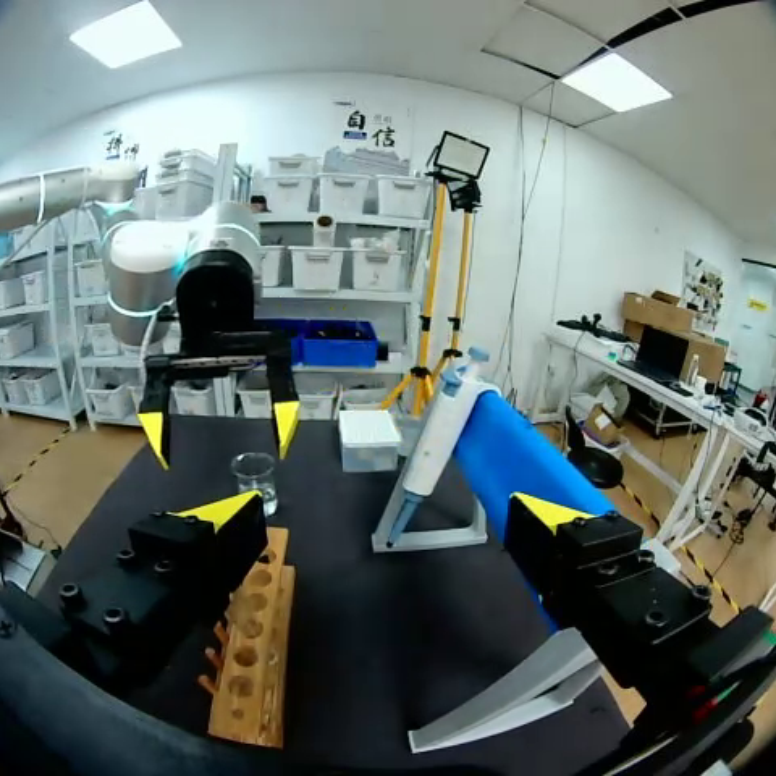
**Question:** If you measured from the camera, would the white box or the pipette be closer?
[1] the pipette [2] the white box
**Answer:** 1

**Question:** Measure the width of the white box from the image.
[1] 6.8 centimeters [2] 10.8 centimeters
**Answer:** 2

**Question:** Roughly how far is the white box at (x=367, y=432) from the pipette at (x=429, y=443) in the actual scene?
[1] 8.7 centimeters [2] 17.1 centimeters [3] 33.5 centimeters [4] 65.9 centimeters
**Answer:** 3

